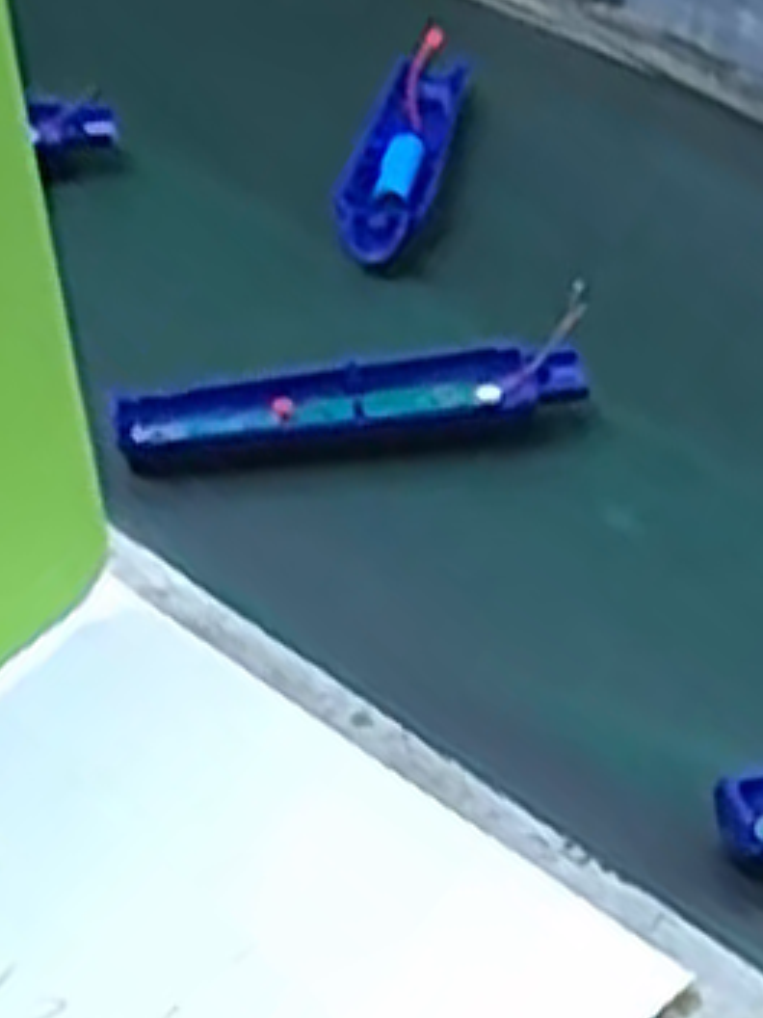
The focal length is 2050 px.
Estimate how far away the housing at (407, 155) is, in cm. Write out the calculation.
Opposite edges: (456, 62), (356, 263)
True span ≈ 9.9 cm
Apparent span = sqrt((456 - 356)^2 + (263 - 62)^2) = 225 px
Depth = focal length * true span / apparent span = 2050 * 9.9 / 225 = 90.2 cm
